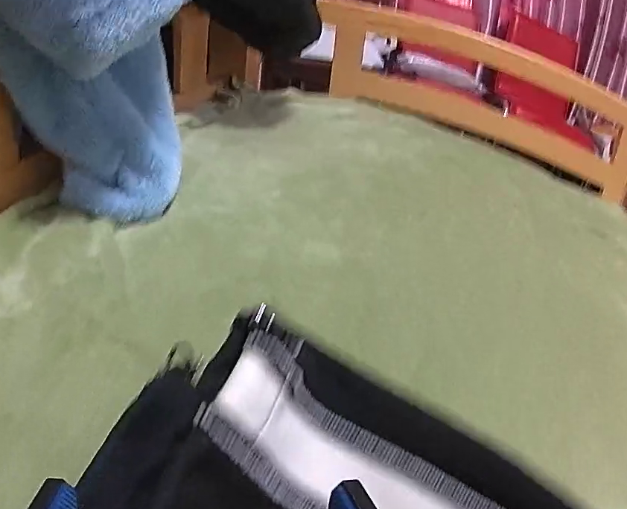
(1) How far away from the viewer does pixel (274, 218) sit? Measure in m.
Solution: The depth is 0.496 m.
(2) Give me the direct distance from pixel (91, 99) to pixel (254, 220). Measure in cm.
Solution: I'd say 20.9 cm.
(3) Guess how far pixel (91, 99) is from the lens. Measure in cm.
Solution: The depth is 39.5 cm.
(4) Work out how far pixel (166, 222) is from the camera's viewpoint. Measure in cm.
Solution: Its depth is about 45.2 cm.
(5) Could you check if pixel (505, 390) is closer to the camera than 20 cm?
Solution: No
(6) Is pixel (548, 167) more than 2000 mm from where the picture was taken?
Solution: No
